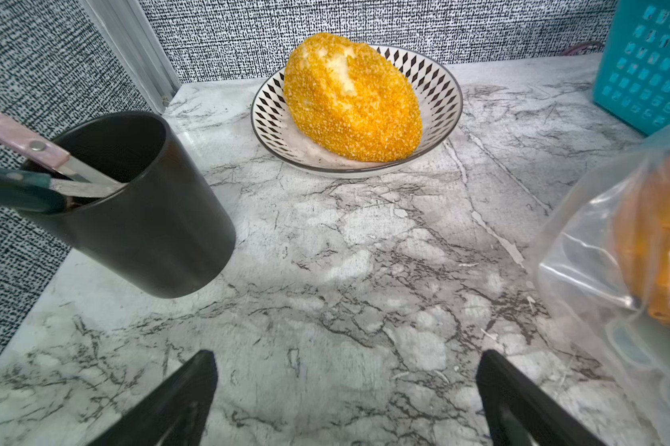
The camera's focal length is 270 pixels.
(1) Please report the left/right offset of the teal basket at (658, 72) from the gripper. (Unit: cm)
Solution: 26.7 right
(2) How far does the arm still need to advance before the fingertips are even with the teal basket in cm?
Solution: 18.8
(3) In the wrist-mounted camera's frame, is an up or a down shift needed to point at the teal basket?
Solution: up
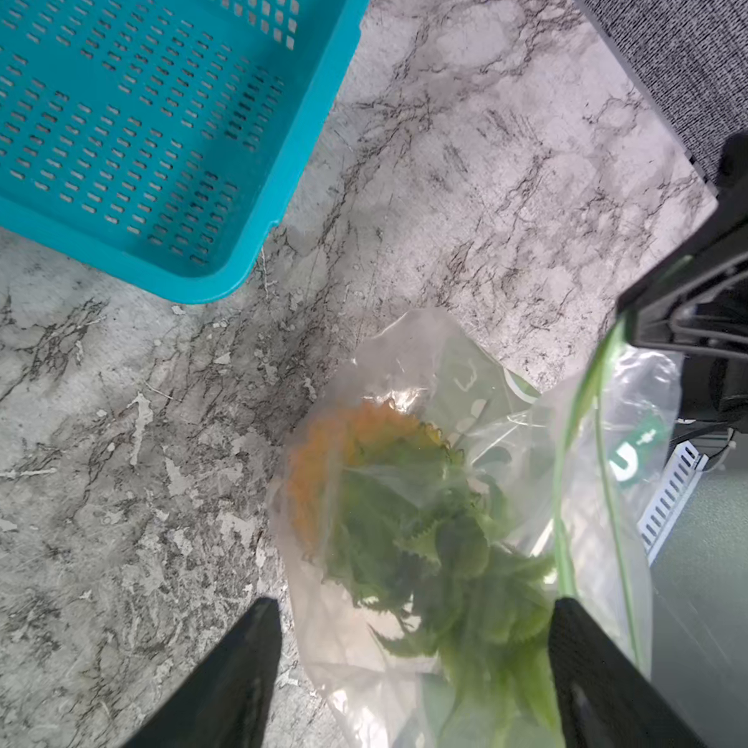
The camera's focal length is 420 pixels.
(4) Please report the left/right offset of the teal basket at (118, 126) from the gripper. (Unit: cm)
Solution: 20.8 left
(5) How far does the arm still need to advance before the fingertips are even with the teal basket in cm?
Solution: 28.4
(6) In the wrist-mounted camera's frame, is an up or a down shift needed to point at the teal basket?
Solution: up
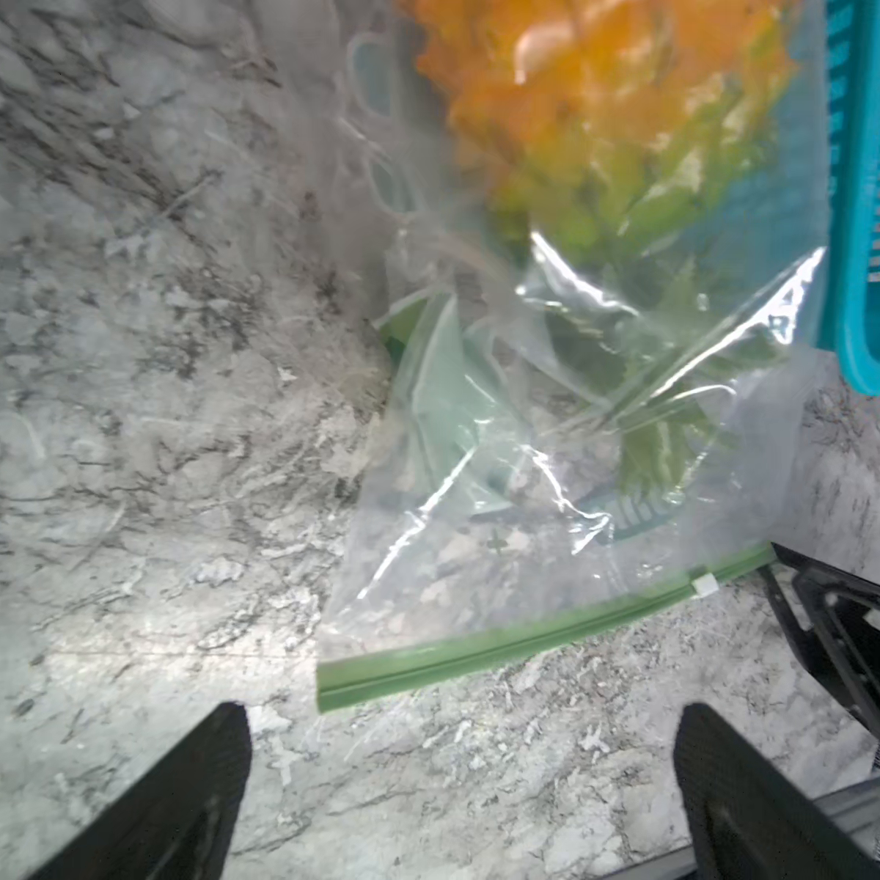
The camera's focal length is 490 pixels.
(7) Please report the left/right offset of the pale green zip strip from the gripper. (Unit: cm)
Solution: 4.1 left
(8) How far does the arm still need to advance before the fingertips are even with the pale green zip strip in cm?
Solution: 8.4
